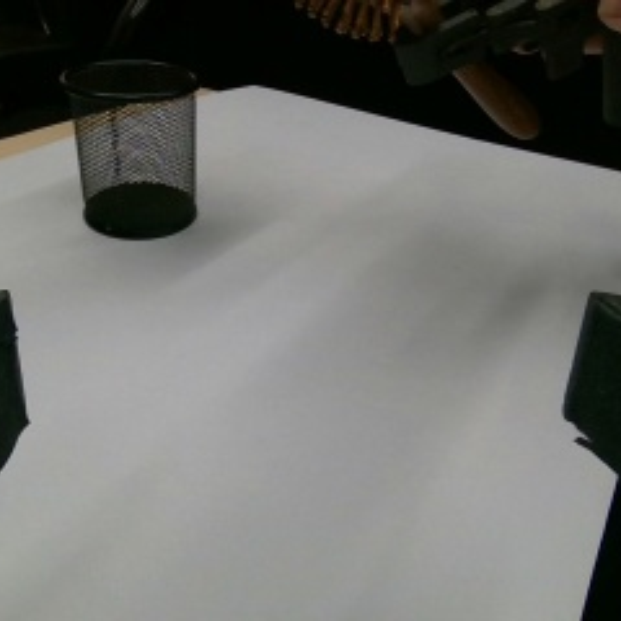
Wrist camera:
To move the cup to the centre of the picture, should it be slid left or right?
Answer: Right.
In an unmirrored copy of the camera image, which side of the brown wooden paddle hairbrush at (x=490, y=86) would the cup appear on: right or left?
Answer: Left.
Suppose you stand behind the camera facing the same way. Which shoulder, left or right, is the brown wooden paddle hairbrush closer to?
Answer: Right.
